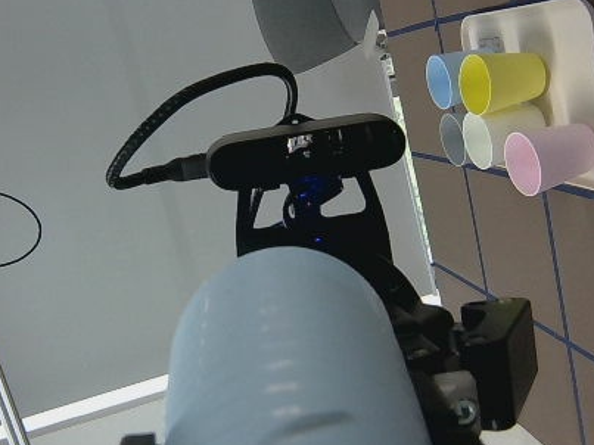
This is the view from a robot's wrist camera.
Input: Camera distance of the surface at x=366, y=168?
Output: 0.309 m
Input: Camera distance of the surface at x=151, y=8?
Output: 2.278 m
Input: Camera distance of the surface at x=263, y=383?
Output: 0.132 m
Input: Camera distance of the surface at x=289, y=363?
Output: 0.137 m
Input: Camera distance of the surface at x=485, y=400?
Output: 0.217 m
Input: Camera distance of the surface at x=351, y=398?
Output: 0.128 m
